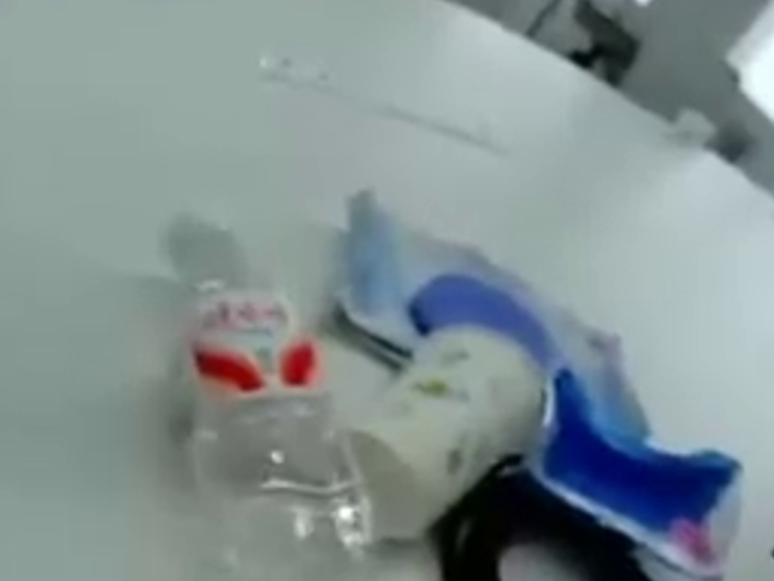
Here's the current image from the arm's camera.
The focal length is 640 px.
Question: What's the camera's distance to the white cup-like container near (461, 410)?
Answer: 25.1 centimetres

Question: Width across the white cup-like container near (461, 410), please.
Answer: 5.2 centimetres

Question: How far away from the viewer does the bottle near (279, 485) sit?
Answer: 22.3 centimetres

